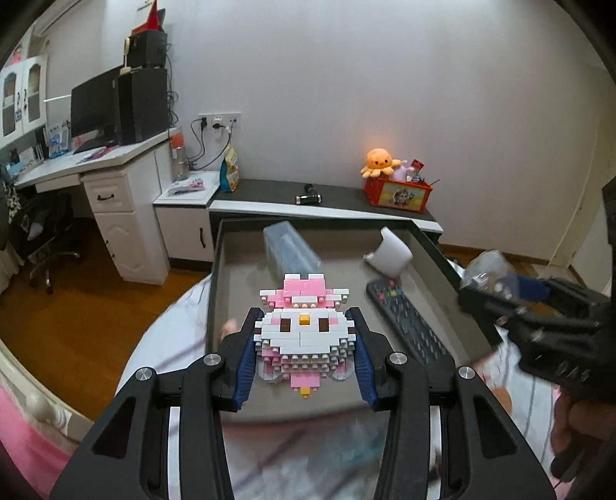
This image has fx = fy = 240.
What's the as-the-crow-flies distance from the grey box tray at <220, 246> to the spot at <248, 308>? 3.0 inches
Is the red toy box at <399, 194> further away from the camera than the white desk at <116, 162>? Write 1 for yes and 0 for no. 1
Where along the depth axis is the low dark-topped cabinet at <339, 196>, counting from the camera? 47.5 inches
The low dark-topped cabinet at <339, 196> from the red toy box at <399, 194>, distance? 12.5 inches
What's the distance from my viewpoint to the orange plush octopus at <377, 162>? 42.4 inches
How much distance separates the camera from the grey box tray at <220, 246>? 10.2 inches
